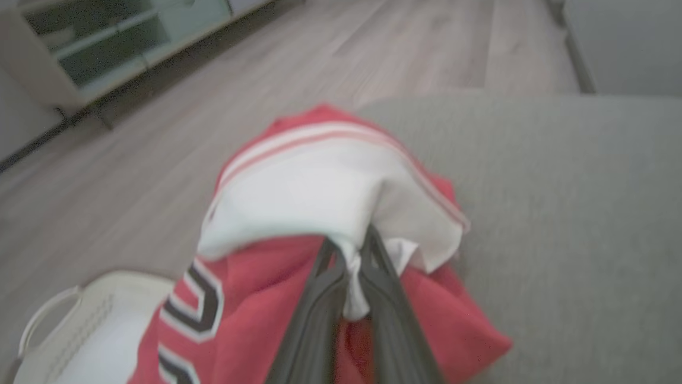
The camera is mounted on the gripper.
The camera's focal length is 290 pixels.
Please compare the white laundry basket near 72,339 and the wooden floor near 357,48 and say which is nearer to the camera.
the white laundry basket
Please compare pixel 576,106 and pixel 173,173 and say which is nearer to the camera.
pixel 576,106
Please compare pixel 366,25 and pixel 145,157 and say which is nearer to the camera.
pixel 145,157
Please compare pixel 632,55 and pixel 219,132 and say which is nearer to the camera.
pixel 632,55
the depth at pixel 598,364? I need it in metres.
0.102 metres
